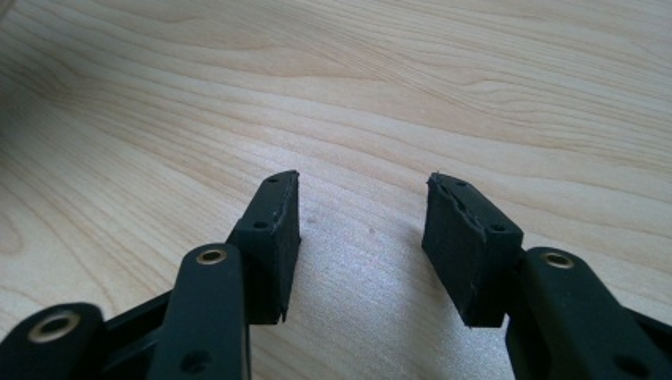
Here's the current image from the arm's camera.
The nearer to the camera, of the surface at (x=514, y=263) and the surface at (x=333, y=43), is the surface at (x=514, y=263).
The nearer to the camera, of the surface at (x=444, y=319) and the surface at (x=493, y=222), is the surface at (x=493, y=222).
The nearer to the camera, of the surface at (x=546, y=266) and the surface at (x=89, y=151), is the surface at (x=546, y=266).
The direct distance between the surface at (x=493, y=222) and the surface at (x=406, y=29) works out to 142 mm.
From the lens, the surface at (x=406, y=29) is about 179 mm away.
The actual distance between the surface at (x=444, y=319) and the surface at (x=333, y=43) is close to 136 mm.
